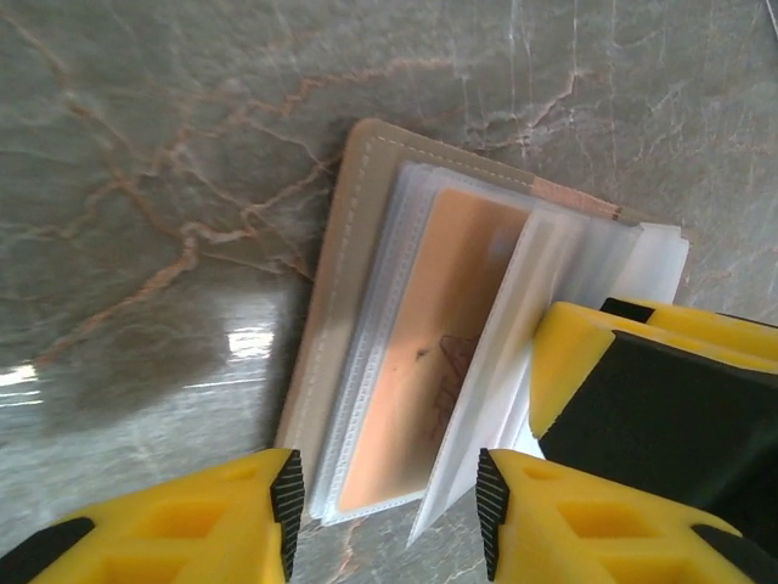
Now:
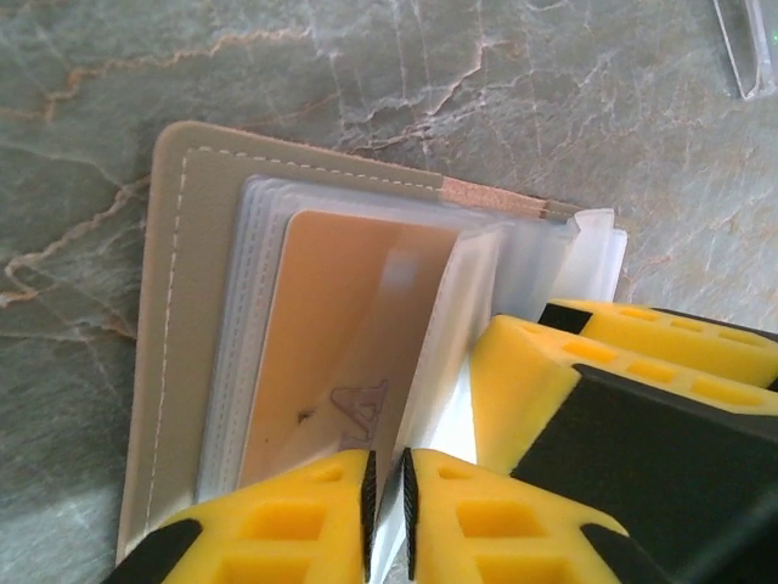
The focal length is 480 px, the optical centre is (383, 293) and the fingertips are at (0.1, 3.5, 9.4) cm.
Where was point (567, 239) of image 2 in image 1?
[632, 240]
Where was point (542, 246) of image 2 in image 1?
[611, 243]
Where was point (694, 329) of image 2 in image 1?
[747, 327]
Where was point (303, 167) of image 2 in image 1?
[438, 158]
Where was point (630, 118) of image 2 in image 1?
[696, 140]
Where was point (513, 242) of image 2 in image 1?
[589, 236]
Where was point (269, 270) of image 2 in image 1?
[418, 232]
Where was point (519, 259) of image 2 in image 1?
[593, 251]
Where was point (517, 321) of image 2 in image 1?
[576, 307]
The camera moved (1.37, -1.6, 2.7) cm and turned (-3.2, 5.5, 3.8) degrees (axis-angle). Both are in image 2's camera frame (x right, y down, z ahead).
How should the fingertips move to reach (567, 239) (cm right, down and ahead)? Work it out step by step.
In image 1: (632, 240)
Lens distortion: small
Corrected for the turn = (632, 240) rotated by (3.2, -5.5, -3.8) degrees = (573, 201)
Shift in y = 201 - 239 = -38 px
Pixels from centre = 201 - 293 = -92 px
Depth = (focal length * move down - pixels from centre * move ahead) / shift = (480 * (-1.6) - (-92) * 2.7) / (-38) = (-768 - (-248.4)) / (-38) = -519.6 / (-38) = 13.7 cm
Right of the camera = (x - centre x) * depth / focal length = (567 - 383) * 13.7 / 480 = 5.3 cm
Down from the camera = (y - centre y) * depth / focal length = (239 - 293) * 13.7 / 480 = -1.5 cm
Offset = (right, down, depth) - fingertips = (5.3, -1.5, 13.7) - (0.1, 3.5, 9.4) = (5.2, -5.0, 4.3) cm
Between the fingers? no
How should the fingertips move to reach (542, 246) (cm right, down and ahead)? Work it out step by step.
In image 1: (611, 243)
Lens distortion: small
Corrected for the turn = (611, 243) rotated by (3.2, -5.5, -3.8) degrees = (554, 205)
Shift in y = 205 - 246 = -41 px
Pixels from centre = 205 - 293 = -88 px
Depth = (focal length * move down - pixels from centre * move ahead) / shift = (480 * (-1.6) - (-88) * 2.7) / (-41) = (-768 - (-237.6)) / (-41) = -530.4 / (-41) = 12.9 cm
Right of the camera = (x - centre x) * depth / focal length = (542 - 383) * 12.9 / 480 = 4.3 cm
Down from the camera = (y - centre y) * depth / focal length = (246 - 293) * 12.9 / 480 = -1.3 cm
Offset = (right, down, depth) - fingertips = (4.3, -1.3, 12.9) - (0.1, 3.5, 9.4) = (4.2, -4.8, 3.5) cm
Between the fingers? no
